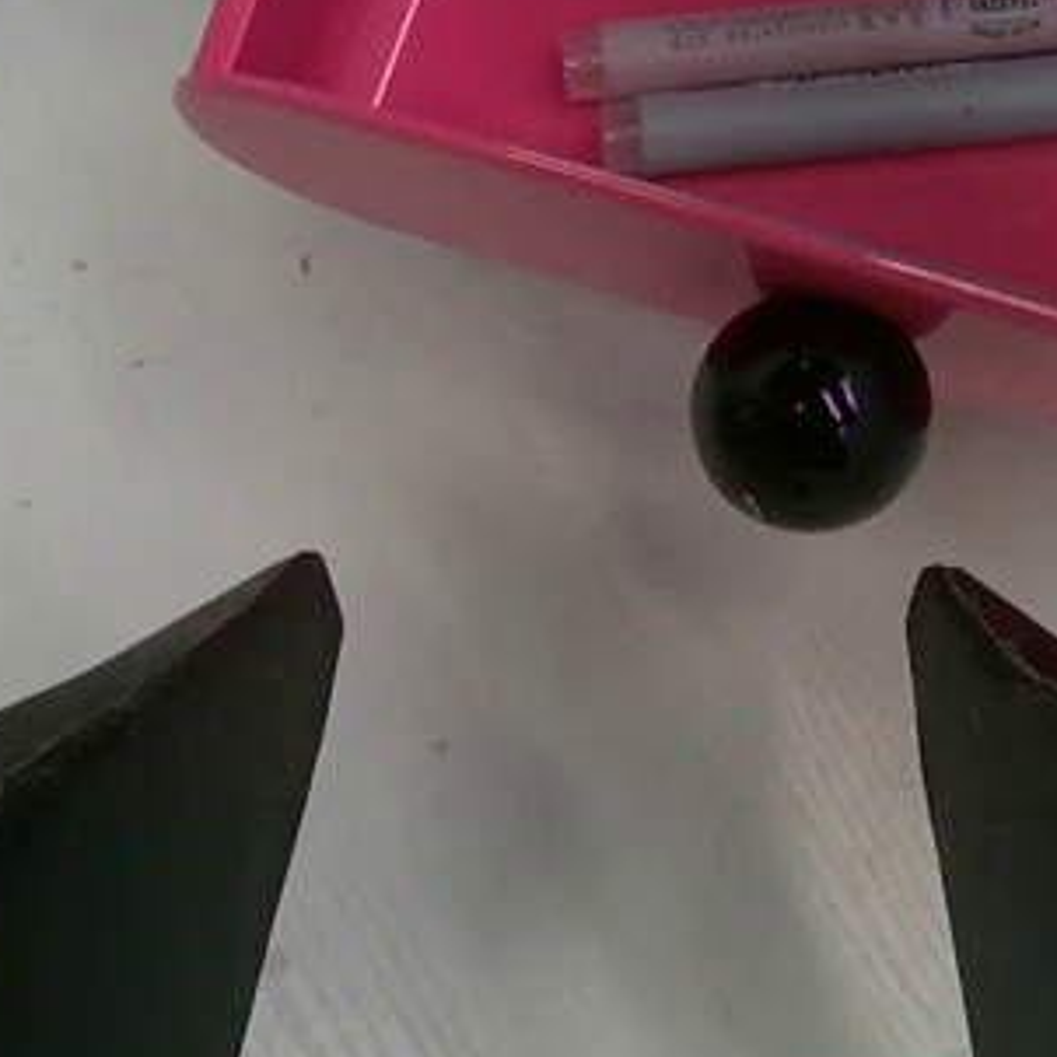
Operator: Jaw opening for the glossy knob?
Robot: 29 mm.
